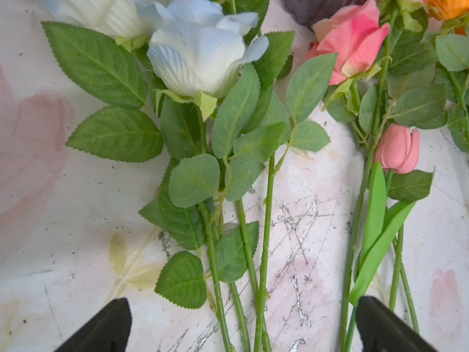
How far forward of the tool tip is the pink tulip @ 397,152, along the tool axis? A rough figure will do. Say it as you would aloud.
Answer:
fourteen centimetres
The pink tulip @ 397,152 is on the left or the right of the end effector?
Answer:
right
